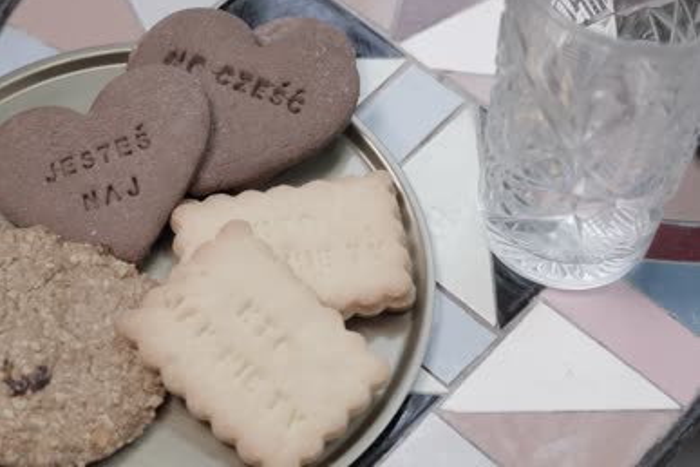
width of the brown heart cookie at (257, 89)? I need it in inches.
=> 2.5 in
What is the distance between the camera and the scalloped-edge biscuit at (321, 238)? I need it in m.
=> 0.500 m
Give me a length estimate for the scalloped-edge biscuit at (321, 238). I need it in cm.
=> 6.5 cm
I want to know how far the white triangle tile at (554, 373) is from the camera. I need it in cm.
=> 50.0 cm
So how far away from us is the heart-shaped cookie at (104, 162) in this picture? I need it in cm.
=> 51.2 cm
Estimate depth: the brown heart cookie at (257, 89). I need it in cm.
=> 52.6 cm
